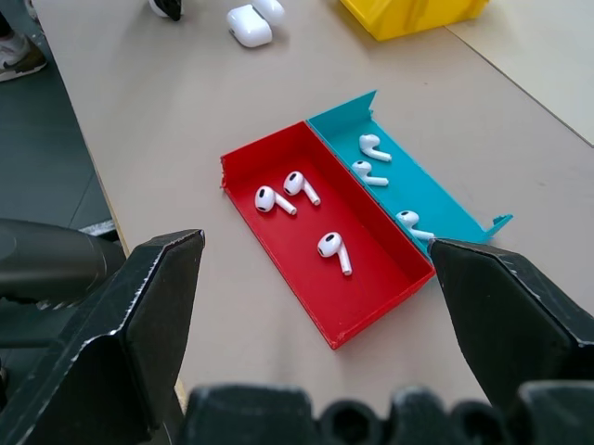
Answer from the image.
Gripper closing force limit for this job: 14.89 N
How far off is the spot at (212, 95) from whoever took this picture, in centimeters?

33.5

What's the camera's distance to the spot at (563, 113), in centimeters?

34.7

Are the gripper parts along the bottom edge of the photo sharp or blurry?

Blurry

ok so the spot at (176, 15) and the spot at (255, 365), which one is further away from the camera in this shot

spot at (176, 15)

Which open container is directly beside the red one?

A teal open container is directly beside the red one.

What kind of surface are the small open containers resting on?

A plain beige tabletop

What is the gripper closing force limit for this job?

14.89 N

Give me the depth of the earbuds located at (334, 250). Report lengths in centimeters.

25.1

